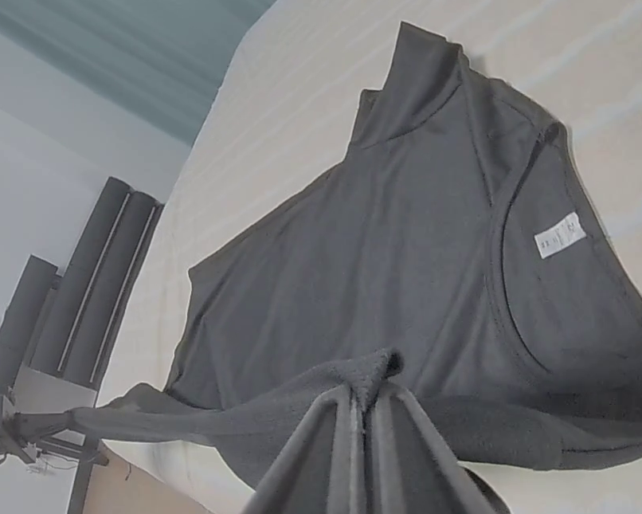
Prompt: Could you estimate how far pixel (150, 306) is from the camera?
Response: About 34.6 inches

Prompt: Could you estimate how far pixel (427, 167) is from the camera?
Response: About 14.1 inches

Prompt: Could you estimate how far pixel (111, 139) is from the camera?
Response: About 95.4 inches

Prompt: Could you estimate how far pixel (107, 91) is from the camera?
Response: About 93.1 inches

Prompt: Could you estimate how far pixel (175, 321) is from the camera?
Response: About 28.5 inches

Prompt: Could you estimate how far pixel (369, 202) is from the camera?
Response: About 16.0 inches

